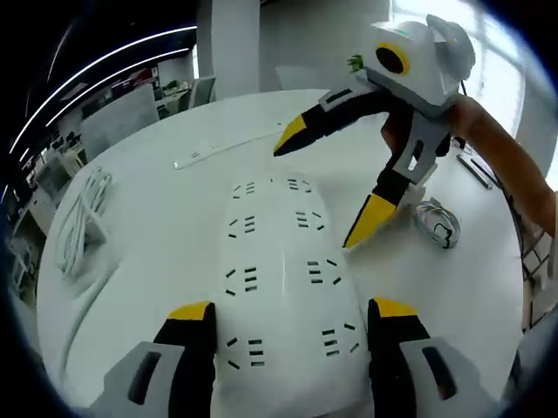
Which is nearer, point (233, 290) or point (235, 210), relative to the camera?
point (233, 290)

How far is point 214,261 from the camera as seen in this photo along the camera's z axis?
0.148 metres

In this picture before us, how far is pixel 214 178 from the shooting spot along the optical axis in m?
0.235

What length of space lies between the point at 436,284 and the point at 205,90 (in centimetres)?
174.2

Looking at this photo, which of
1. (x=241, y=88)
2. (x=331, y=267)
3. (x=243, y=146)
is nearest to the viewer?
(x=331, y=267)

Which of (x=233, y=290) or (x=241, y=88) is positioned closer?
(x=233, y=290)

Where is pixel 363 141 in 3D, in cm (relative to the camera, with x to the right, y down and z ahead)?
(15.6, -15.8, 33.5)

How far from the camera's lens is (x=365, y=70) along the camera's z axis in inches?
4.21

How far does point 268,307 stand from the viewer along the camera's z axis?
3.73 inches

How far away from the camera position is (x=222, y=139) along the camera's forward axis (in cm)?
33.0

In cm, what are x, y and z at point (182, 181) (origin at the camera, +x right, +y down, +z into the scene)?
(-15.1, -5.3, 23.2)

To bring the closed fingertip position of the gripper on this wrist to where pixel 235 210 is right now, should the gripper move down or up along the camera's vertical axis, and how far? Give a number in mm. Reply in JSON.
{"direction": "up", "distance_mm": 57}

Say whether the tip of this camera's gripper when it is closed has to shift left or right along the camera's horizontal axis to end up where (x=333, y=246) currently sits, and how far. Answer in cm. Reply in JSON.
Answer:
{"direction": "right", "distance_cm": 3.7}

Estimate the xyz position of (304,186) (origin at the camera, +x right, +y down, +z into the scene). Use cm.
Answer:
(1.7, -3.1, 17.9)

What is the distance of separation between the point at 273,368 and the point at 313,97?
0.875 meters

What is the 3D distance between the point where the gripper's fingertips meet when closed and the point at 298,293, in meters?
0.026

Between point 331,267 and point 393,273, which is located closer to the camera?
point 331,267

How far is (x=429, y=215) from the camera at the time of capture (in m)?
0.186

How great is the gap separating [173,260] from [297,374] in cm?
14.1

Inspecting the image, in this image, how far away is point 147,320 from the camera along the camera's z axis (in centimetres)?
10.2

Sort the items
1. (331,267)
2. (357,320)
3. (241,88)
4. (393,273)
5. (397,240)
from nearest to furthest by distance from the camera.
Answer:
1. (357,320)
2. (331,267)
3. (393,273)
4. (397,240)
5. (241,88)

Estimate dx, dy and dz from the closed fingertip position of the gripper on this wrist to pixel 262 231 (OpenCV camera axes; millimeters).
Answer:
(-15, -41, 10)

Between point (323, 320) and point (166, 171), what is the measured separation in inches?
12.27

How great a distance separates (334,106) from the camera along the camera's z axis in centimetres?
14.7

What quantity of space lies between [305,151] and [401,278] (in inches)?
9.15

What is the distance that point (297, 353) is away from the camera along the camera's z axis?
7.6 cm

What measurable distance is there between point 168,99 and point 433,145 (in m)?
2.530
